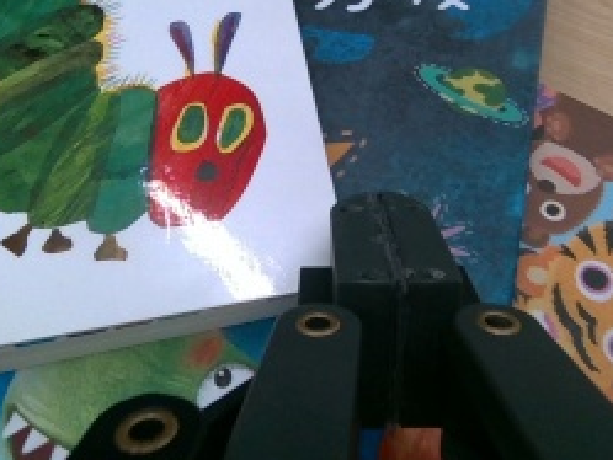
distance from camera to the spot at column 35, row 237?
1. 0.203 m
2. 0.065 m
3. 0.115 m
3.
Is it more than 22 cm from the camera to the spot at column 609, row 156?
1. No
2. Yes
1.
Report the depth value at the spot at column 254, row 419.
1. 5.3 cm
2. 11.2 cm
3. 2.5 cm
1.
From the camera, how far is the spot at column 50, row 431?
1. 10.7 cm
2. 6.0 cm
1.
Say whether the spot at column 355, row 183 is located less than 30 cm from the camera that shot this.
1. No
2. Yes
2.
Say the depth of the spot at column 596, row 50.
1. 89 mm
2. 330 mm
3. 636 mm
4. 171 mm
4.
